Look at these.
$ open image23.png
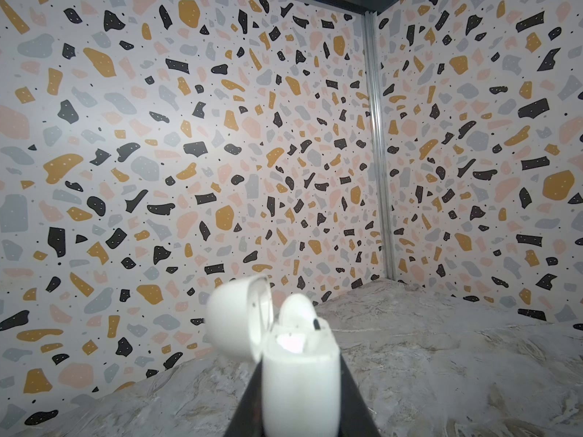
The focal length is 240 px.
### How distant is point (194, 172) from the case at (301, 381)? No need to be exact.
Straight line: 67 centimeters.

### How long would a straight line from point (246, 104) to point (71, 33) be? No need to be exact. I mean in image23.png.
Approximately 37 centimeters.

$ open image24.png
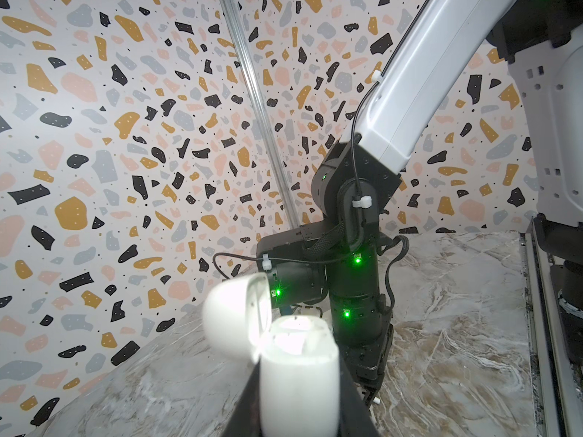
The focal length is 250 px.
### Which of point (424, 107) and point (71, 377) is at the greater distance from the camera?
I think point (71, 377).

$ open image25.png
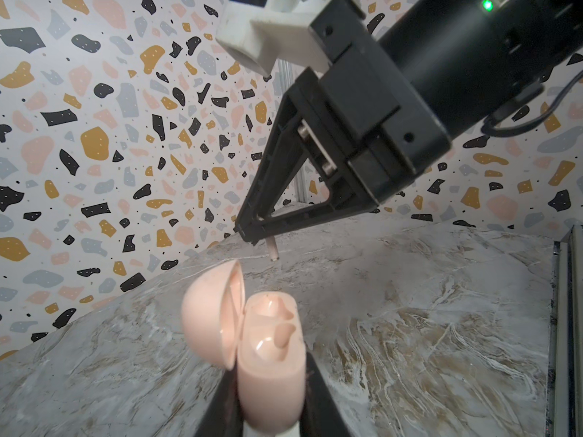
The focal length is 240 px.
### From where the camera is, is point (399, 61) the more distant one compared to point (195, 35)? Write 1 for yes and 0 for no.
0

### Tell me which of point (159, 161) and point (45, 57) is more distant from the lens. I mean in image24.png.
Point (159, 161) is the farther one.

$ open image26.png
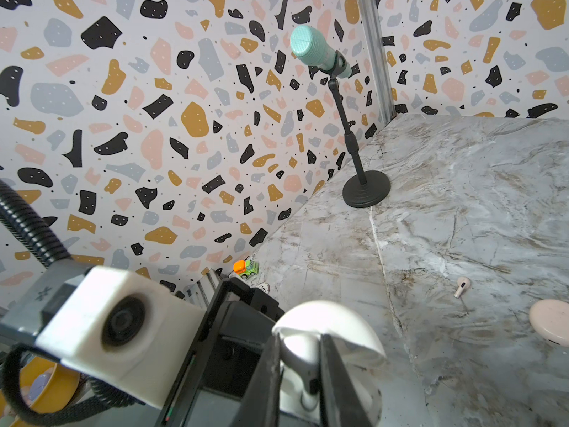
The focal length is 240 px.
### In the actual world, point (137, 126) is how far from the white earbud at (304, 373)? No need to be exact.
Best guess: 55 centimeters.

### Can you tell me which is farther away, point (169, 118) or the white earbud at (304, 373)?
Point (169, 118) is farther.

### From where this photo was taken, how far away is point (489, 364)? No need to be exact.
27 centimeters from the camera.

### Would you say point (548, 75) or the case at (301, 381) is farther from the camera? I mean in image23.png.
Point (548, 75) is the farther one.

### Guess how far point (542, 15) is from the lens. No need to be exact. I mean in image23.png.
Maybe 56 centimeters.

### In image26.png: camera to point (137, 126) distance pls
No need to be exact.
49 centimeters from the camera.

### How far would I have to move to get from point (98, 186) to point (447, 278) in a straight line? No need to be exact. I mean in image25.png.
I get 75 centimeters.

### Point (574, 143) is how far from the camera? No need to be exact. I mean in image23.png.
Roughly 54 centimeters from the viewpoint.

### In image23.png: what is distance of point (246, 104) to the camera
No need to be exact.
About 72 centimeters.

